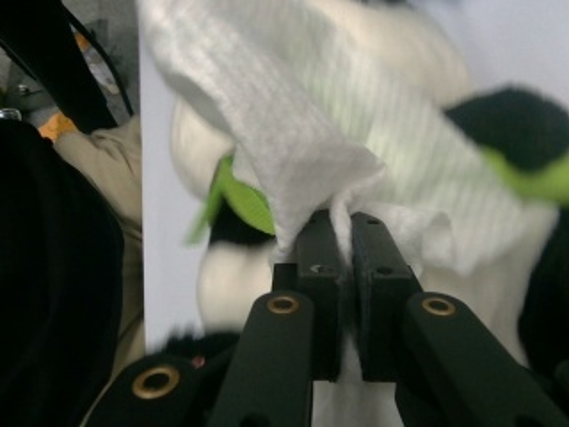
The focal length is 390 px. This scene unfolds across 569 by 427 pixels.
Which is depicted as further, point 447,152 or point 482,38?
point 482,38

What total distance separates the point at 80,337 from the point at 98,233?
3.47 inches

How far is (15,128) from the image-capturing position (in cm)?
37.0

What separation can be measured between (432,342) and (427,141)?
85 mm

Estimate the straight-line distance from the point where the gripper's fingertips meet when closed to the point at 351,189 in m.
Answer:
0.018

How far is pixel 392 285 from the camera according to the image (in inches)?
2.91

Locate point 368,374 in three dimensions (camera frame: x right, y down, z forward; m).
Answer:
(0.017, 0.032, 0.077)

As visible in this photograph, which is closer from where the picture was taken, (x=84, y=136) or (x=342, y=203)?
(x=342, y=203)

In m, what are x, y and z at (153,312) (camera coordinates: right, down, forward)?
(-0.074, 0.056, 0.221)

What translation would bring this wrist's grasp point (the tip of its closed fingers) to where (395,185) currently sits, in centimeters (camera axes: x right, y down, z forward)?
(2.4, -1.6, 1.7)

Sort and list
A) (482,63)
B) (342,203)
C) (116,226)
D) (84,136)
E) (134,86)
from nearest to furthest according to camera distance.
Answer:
(342,203) → (482,63) → (116,226) → (84,136) → (134,86)

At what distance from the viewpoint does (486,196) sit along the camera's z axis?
11.6cm

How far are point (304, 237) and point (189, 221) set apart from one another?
6.28 inches

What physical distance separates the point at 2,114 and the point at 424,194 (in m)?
1.483

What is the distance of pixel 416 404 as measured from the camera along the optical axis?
0.212 ft

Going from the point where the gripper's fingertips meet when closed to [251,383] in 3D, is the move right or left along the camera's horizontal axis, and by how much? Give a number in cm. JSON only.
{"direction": "left", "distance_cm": 1.7}

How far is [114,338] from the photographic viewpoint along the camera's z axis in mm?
327

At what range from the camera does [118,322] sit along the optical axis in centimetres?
33.3

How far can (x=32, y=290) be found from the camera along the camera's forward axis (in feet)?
0.954

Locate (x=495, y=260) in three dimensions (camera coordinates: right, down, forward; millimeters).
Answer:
(62, 14, 111)

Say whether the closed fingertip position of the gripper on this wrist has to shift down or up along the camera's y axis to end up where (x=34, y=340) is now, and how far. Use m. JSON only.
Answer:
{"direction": "down", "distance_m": 0.085}

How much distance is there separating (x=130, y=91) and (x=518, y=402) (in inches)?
54.00

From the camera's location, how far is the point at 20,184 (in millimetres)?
326

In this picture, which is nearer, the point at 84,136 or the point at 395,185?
the point at 395,185

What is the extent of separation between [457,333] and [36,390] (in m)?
0.322

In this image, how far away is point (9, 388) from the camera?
27.5 cm

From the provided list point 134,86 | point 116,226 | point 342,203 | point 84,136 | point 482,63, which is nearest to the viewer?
point 342,203
